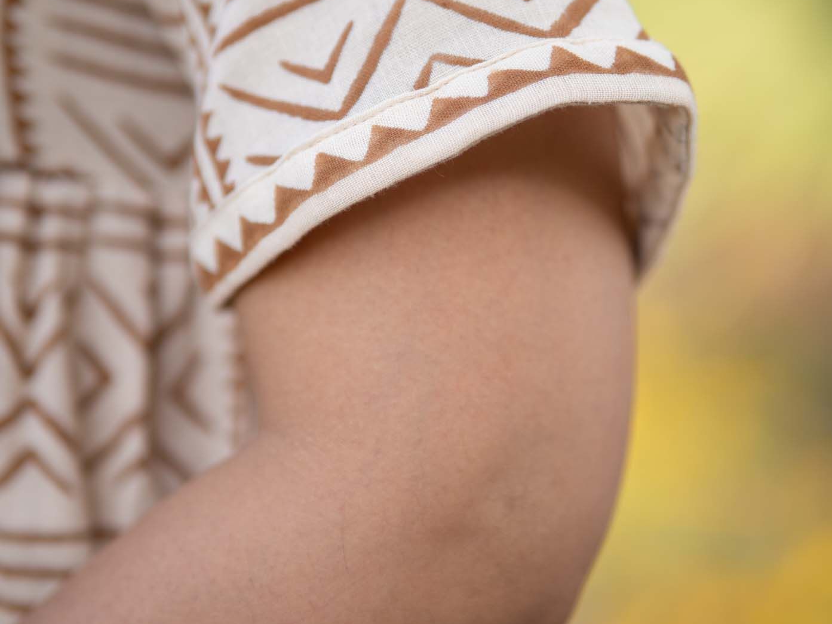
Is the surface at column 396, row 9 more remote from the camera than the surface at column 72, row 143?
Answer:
no
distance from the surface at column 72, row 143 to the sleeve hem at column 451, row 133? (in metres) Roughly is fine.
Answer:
0.16 metres
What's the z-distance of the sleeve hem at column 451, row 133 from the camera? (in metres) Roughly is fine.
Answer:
0.27 metres
